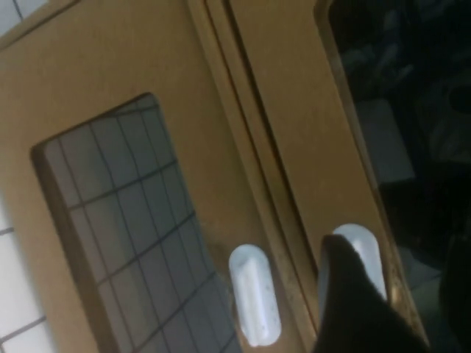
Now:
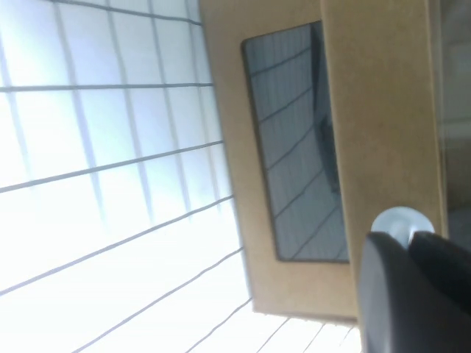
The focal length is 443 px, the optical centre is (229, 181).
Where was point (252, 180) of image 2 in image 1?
out of view
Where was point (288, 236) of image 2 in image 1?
out of view
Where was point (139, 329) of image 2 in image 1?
out of view
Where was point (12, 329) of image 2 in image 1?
out of view
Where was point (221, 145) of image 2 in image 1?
[38, 327]
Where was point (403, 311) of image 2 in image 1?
on the gripper
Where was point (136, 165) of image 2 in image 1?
out of view
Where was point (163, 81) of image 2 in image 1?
out of view
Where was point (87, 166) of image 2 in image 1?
out of view
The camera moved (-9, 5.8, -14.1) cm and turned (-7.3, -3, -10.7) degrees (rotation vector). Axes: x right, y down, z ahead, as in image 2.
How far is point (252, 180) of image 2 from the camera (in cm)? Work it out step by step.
Match in image 1: out of view, so can't triangulate
Depth: about 38.1 cm
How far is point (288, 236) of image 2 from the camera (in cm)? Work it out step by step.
Match in image 1: out of view, so can't triangulate
Depth: about 37.2 cm
